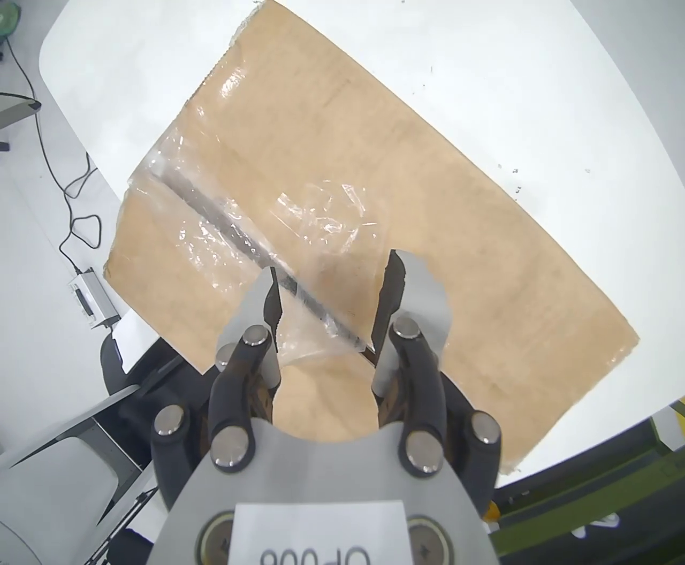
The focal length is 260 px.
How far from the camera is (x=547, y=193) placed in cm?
26.5

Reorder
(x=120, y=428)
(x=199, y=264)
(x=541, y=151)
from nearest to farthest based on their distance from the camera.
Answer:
(x=199, y=264), (x=541, y=151), (x=120, y=428)

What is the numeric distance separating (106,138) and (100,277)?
43.99 inches

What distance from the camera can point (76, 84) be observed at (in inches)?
14.02

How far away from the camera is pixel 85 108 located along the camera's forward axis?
1.188ft

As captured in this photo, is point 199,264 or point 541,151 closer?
point 199,264

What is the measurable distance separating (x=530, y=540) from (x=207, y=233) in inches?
38.51

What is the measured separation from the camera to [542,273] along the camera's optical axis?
14.1cm

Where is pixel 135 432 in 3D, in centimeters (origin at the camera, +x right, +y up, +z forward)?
(-56.3, -45.3, 70.8)

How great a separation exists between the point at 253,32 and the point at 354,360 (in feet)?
0.70

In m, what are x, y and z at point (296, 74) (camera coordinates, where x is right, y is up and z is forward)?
(-0.021, 0.118, 0.146)

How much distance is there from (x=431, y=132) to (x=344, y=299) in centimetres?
10.9

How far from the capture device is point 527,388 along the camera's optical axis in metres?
0.15

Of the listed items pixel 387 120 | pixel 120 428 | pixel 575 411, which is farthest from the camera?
pixel 120 428

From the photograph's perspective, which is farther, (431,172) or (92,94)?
(92,94)

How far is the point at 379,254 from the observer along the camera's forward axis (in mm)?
155

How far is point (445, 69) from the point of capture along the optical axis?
0.860ft

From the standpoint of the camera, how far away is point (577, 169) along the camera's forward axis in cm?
25.2

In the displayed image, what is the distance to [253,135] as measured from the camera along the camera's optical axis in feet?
0.51

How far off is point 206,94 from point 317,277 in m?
0.13

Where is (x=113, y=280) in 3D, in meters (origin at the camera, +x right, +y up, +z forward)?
(-0.178, -0.005, 0.205)

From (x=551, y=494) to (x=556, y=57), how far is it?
121.4 centimetres

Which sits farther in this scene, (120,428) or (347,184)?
(120,428)
